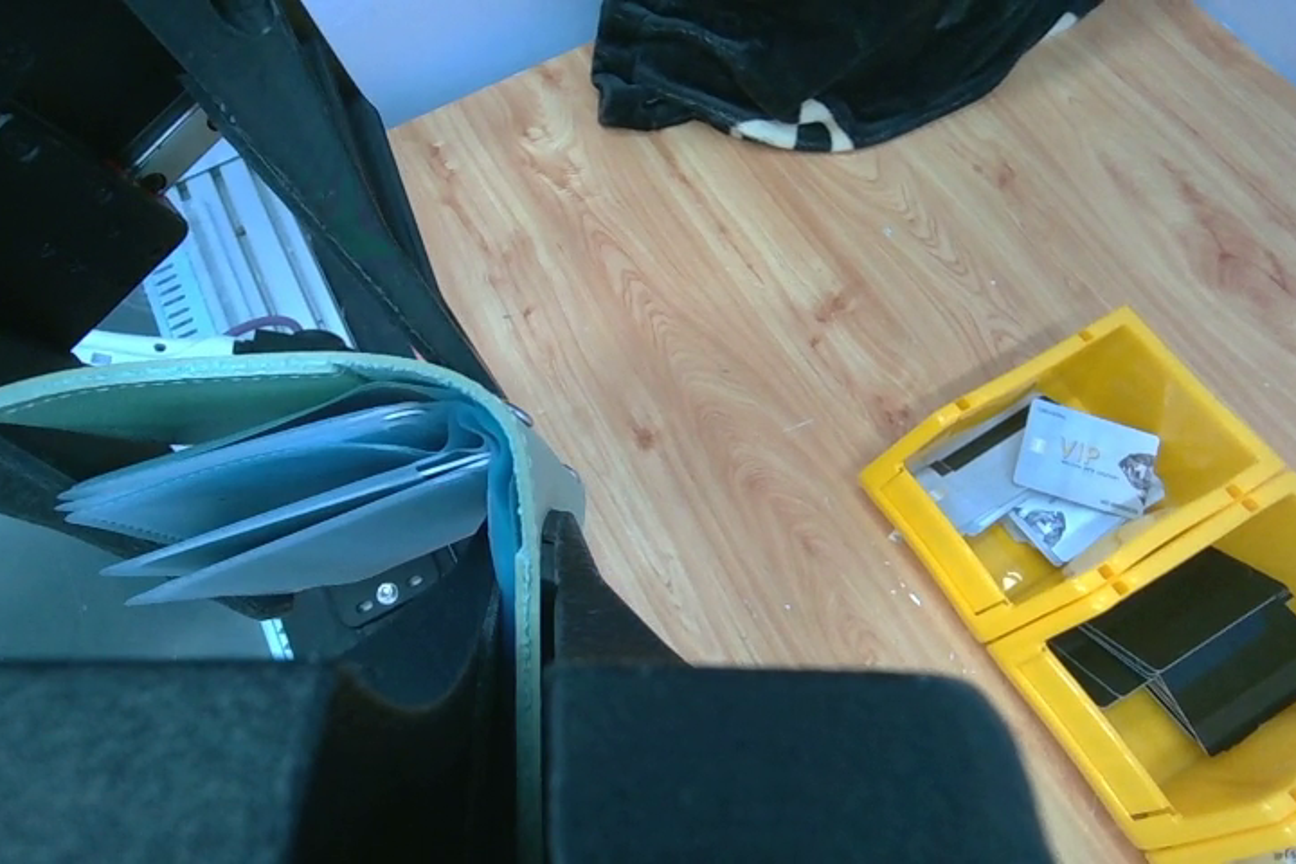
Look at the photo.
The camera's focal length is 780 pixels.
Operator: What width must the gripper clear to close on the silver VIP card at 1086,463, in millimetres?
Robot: I'd say 53 mm.
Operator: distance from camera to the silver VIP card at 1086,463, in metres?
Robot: About 0.466 m from the camera.
